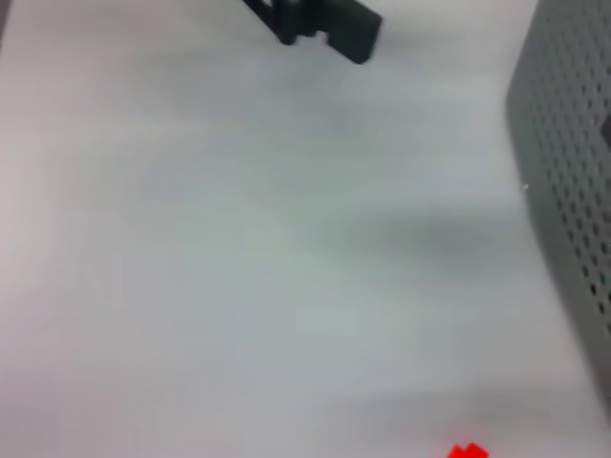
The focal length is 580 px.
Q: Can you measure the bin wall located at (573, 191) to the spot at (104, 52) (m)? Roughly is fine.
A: 0.34 m.
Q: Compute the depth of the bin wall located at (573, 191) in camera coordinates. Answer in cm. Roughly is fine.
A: 30 cm.
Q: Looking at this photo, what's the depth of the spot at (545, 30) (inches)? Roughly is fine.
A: 13 in.
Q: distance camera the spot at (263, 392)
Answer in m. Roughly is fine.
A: 0.29 m.
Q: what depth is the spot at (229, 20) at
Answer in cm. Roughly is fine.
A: 46 cm.
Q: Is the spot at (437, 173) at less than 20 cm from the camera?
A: No.
